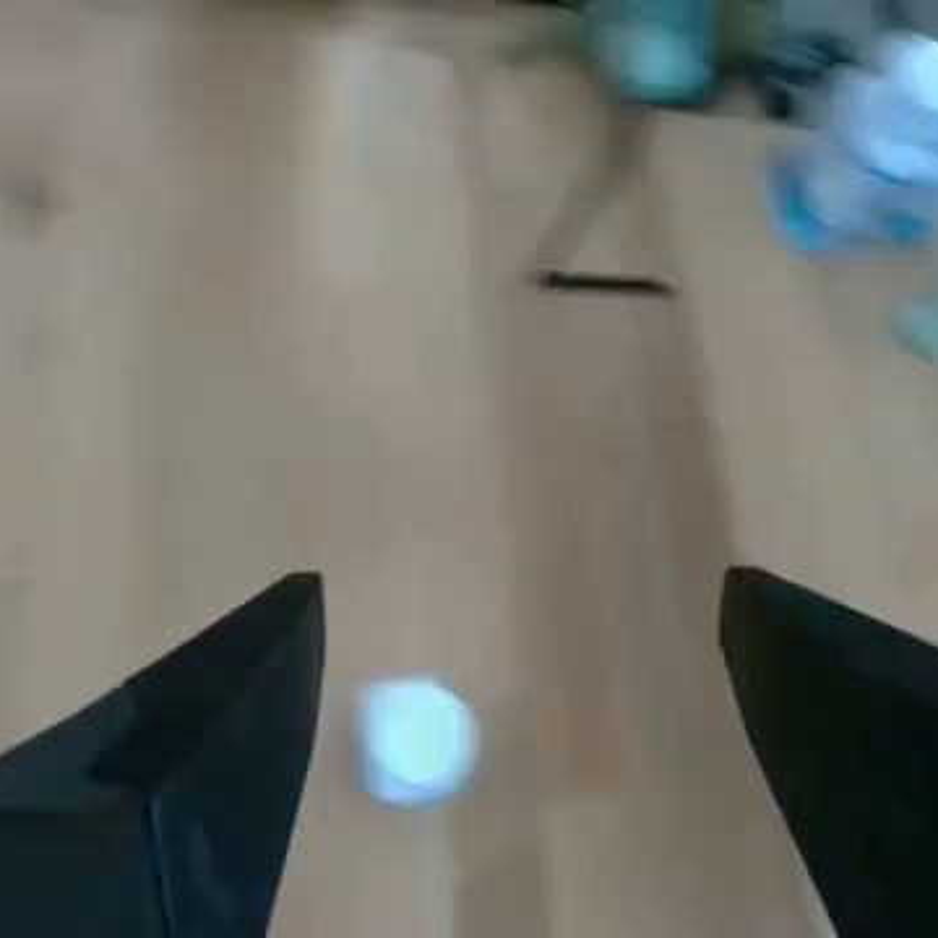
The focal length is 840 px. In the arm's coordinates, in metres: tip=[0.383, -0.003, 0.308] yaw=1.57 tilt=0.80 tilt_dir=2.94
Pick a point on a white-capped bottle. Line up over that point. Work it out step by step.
White-capped bottle: at (412, 736)
Where the gripper would land: (335, 766)
Error right in the image: about 0.022 m
Error up in the image: about 0.007 m
Image right, in the arm's axes = (cos(yaw), sin(yaw)) = (cos(1.57), sin(1.57)) = (0.001, 1.000)
Image up, in the arm's axes = (-sin(yaw), cos(yaw)) = (-1.000, 0.001)
Move = error right * image right + error up * image up = 0.022 * (0.001, 1.000) + 0.007 * (-1.000, 0.001) = (-0.007, 0.022) m
New position = tip + move = (0.383, -0.003) + (-0.007, 0.022) = (0.376, 0.019) m
Distance to move = sqrt((-0.007)^2 + 0.022^2) = 0.023 m
Lined up to begin with (within 0.02 m)? 0.023 >= 0.02, so no
